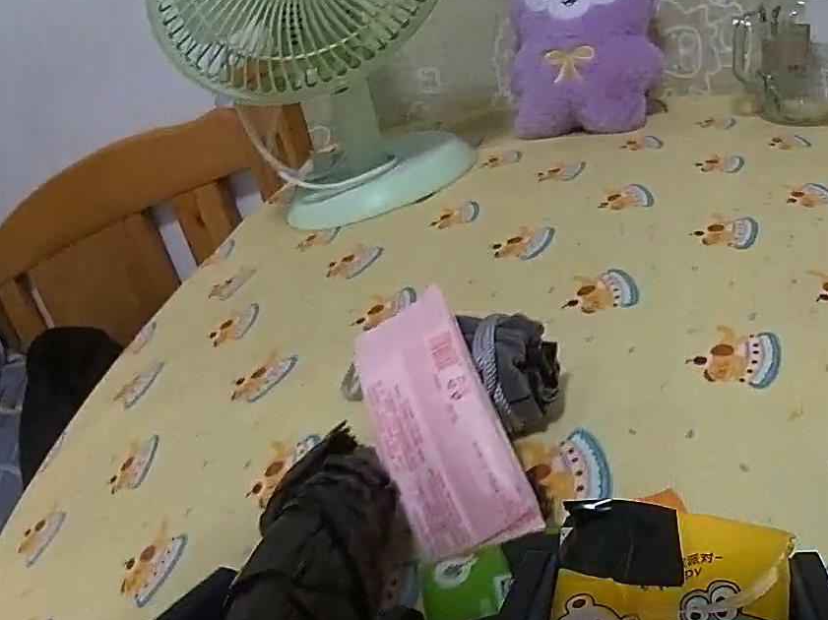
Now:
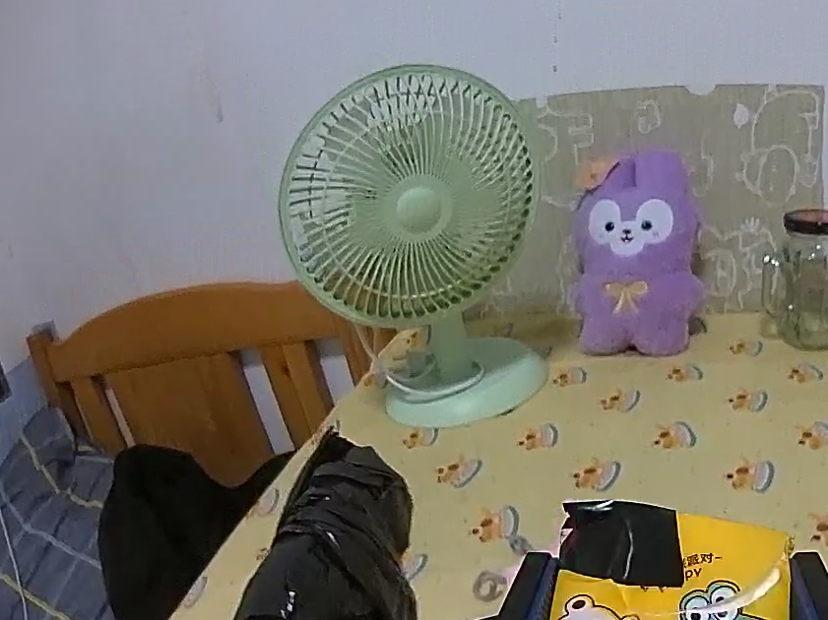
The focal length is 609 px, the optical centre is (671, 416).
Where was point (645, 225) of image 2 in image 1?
out of view
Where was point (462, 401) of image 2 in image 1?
[372, 192]
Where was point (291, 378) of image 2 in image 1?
[205, 226]
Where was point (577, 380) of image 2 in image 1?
[510, 160]
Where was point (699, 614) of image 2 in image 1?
moved
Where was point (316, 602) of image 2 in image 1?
on the gripper
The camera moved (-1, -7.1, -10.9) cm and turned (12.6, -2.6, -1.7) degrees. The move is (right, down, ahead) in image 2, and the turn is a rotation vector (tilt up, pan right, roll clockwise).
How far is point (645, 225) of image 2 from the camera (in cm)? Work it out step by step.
In image 1: out of view, so can't triangulate
Estimated depth ≈ 60.0 cm
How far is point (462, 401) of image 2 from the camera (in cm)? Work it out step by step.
In image 1: (372, 192)
Lens distortion: too large to triangulate
Estimated depth ≈ 54.4 cm
